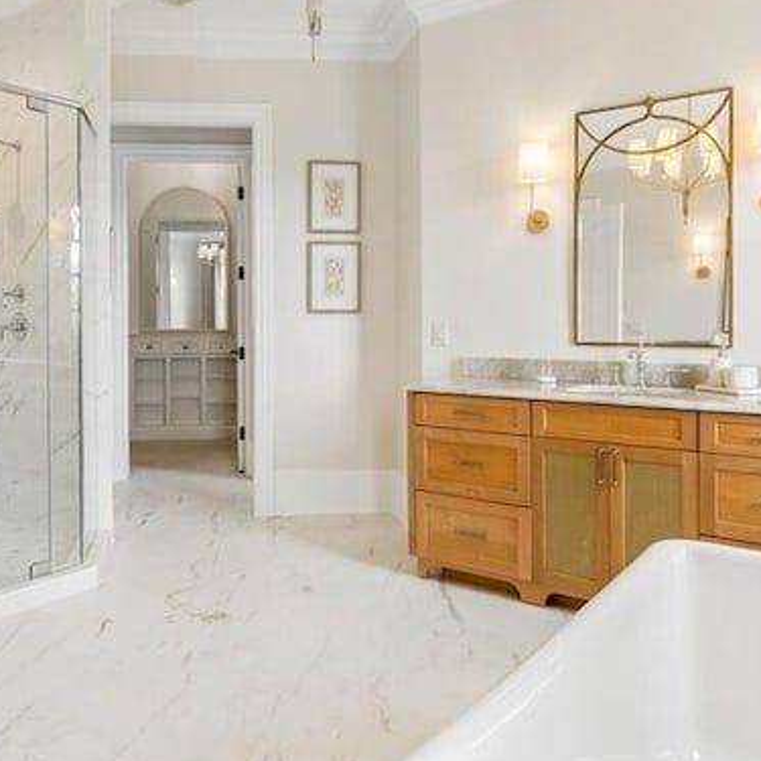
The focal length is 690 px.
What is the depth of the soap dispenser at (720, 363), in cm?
275.8
